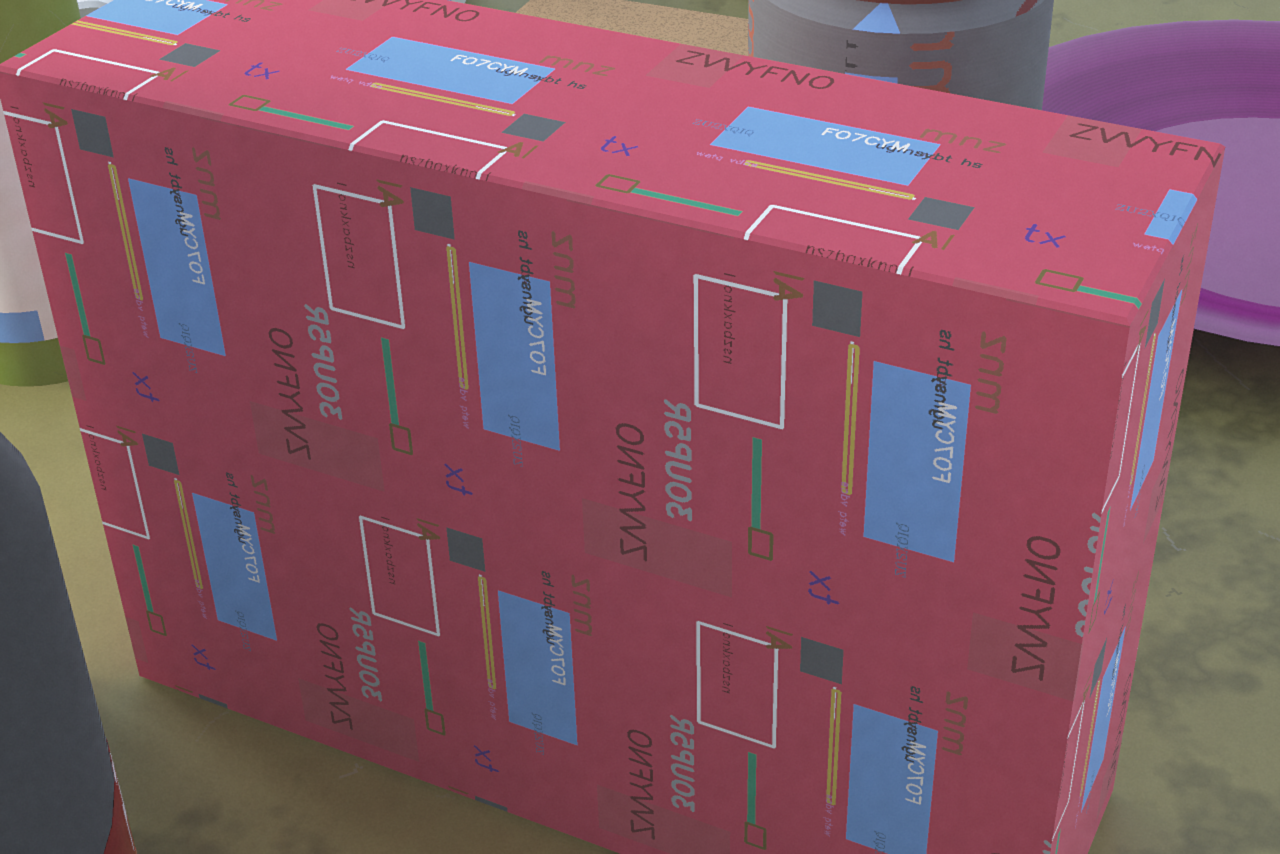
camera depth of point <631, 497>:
34 cm
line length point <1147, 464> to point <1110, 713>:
6 cm
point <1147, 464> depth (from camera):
32 cm
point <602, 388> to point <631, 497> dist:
2 cm
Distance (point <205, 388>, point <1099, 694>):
18 cm
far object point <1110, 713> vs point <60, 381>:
point <60, 381>
